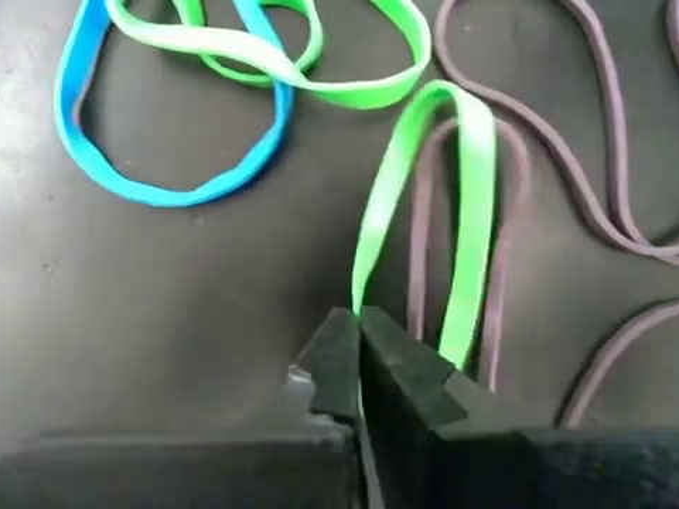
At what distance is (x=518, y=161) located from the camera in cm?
9.2

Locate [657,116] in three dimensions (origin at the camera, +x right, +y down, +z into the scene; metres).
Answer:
(0.065, -0.028, 0.098)

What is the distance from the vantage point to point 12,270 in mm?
106

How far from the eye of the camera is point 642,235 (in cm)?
10.1

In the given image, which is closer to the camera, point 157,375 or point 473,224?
point 473,224

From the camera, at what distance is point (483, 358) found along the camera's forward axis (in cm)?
10.1

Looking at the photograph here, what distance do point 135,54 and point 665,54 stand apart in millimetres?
113

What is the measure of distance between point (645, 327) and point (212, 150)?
100 millimetres

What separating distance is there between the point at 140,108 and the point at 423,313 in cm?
7.8

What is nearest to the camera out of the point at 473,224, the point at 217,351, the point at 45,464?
the point at 45,464

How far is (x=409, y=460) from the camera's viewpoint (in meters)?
0.070

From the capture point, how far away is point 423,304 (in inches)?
3.78

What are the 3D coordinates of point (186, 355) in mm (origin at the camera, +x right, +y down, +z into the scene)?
(-36, 24, 106)

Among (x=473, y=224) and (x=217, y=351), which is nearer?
(x=473, y=224)

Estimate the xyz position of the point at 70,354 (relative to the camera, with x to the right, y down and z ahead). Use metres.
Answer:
(-0.066, 0.024, 0.107)

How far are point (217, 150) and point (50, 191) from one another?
0.042m

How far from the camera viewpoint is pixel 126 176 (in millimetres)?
103

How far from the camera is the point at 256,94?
0.099 meters

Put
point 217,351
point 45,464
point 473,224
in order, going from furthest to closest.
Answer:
point 217,351
point 473,224
point 45,464

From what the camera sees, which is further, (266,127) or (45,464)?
(266,127)

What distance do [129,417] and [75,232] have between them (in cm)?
4.7

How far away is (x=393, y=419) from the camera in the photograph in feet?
0.254
